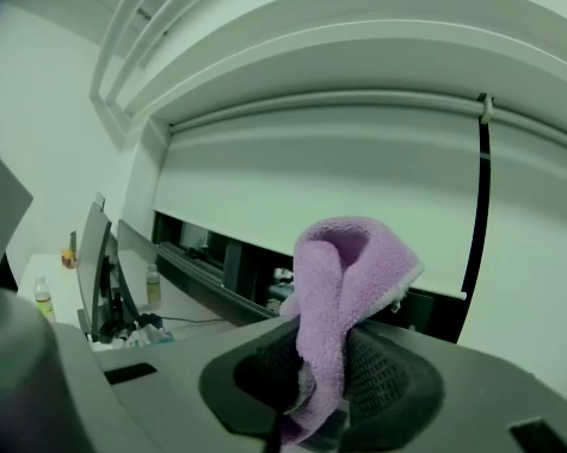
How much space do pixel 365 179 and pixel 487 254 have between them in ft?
1.42

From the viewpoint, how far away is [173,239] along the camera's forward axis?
1.39 meters

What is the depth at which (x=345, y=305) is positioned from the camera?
0.09 m

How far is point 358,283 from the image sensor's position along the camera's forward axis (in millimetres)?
94

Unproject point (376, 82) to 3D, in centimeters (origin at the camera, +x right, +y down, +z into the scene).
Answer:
(28.8, -49.5, 46.1)

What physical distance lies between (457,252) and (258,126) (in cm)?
90.7

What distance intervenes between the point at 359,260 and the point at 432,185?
20.14 inches

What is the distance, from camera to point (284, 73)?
1.835 ft

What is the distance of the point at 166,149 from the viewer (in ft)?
4.14

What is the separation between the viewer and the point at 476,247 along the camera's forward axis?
0.32 meters

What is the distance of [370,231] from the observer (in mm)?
105

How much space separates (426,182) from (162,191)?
4.912ft

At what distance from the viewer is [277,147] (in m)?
0.71

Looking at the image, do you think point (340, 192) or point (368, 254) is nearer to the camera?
point (368, 254)

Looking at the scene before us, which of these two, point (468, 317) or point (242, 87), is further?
point (242, 87)

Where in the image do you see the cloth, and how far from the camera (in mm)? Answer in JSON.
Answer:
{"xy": [341, 290], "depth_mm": 98}

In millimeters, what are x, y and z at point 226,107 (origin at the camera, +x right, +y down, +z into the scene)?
(-329, -627, 882)

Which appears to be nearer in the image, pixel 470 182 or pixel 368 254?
pixel 368 254
